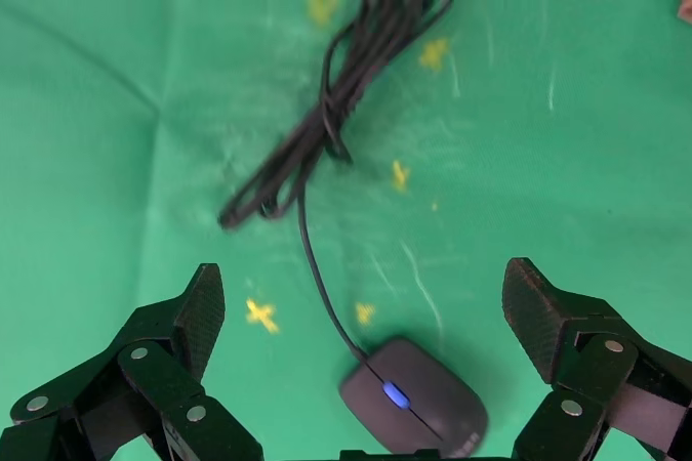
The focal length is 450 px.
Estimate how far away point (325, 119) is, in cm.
19.6
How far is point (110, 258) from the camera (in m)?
0.20
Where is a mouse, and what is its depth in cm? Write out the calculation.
Position in the image: (415, 393)
Edge pixels: (382, 444), (450, 370)
Size in pixels = √((450 − 382)² + (444 − 370)²) = 100 px
True size ≈ 6.1 cm
Depth = focal length × true size / size in pixels = 450 × 6.1 / 100 = 27.4 cm
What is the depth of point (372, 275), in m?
0.24
